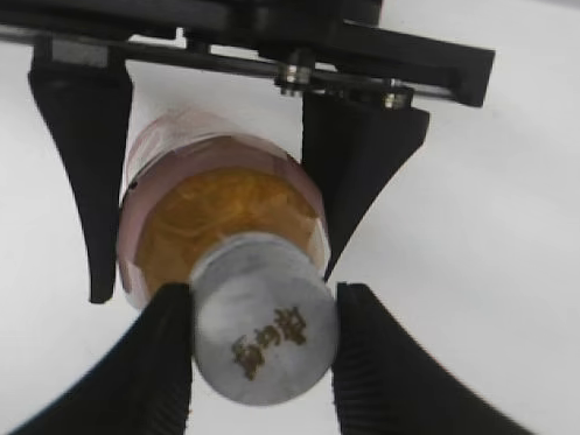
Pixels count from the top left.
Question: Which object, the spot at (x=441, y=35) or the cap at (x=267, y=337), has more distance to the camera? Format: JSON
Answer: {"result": "spot at (x=441, y=35)"}

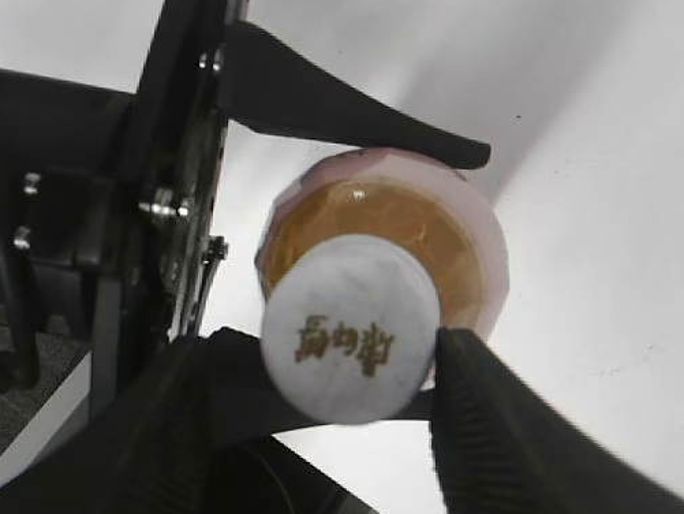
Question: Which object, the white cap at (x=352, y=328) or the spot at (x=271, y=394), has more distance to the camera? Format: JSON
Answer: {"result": "spot at (x=271, y=394)"}

